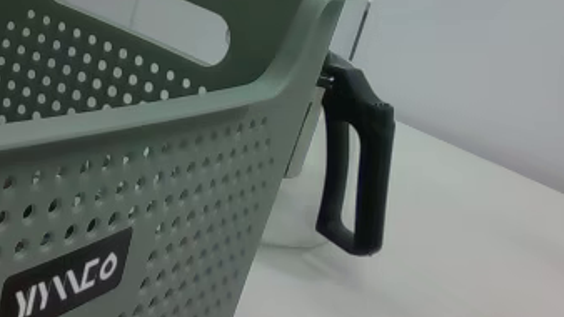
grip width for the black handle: 40 mm
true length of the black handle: 110 mm
